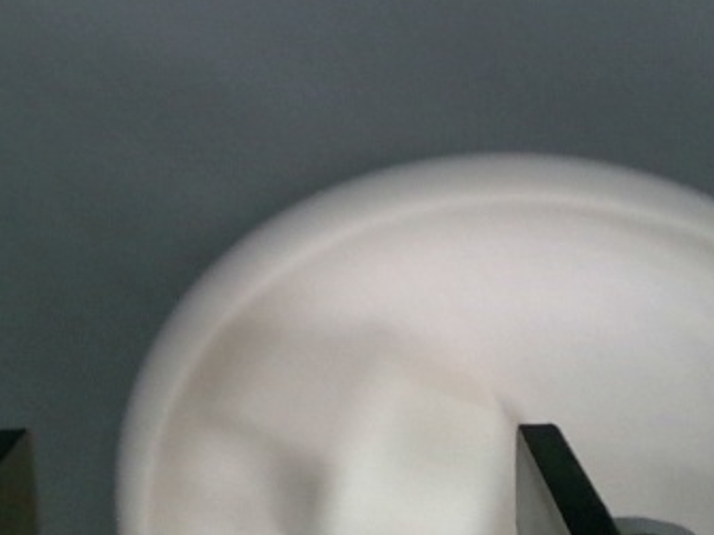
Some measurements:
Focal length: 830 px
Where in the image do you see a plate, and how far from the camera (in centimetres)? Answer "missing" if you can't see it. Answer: (708, 352), 20.3 cm
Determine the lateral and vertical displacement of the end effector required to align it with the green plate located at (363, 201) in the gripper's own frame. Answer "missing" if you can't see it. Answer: missing
